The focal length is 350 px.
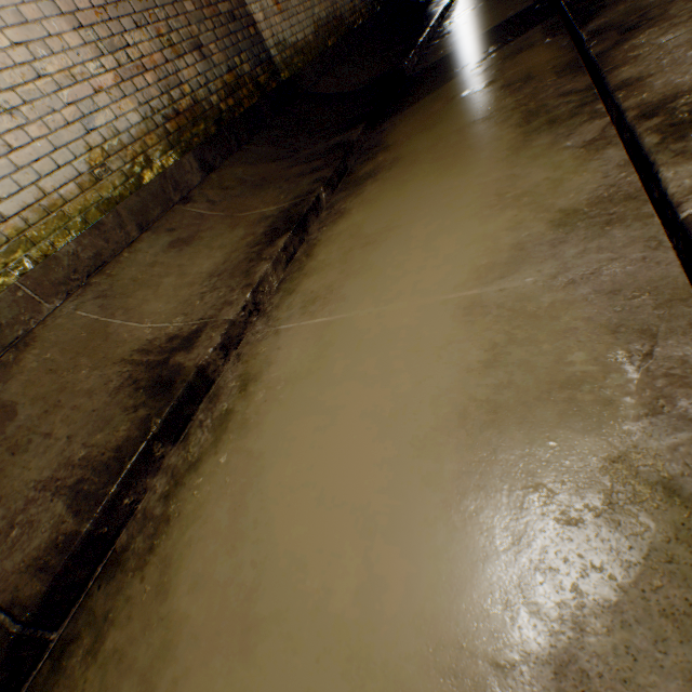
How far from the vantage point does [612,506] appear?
0.63 meters

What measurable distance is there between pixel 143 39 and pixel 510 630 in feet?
14.9

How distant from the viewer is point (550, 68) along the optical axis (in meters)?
2.29

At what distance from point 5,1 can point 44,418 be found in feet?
9.12

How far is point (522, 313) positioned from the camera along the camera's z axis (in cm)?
103

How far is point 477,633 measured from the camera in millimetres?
605

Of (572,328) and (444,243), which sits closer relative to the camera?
(572,328)

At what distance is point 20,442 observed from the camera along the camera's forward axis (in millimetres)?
1606

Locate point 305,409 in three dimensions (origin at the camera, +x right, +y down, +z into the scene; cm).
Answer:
(-14, 22, 120)

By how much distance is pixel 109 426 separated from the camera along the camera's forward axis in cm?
150

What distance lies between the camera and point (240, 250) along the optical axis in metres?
2.33

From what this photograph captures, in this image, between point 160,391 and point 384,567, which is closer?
point 384,567

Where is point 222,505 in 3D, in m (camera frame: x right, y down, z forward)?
(-0.39, 0.50, 1.08)

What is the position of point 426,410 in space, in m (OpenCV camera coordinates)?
(0.22, 0.18, 0.96)

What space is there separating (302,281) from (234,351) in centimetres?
53

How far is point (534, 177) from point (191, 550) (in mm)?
1898

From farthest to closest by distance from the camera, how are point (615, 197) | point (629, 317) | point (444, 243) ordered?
point (444, 243) > point (615, 197) > point (629, 317)

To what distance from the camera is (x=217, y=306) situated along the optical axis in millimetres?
1869

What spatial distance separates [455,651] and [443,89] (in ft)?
13.2

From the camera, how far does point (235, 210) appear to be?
2863 mm

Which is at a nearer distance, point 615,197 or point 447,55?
point 615,197

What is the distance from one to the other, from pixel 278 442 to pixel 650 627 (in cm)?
93

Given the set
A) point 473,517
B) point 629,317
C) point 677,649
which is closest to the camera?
point 677,649
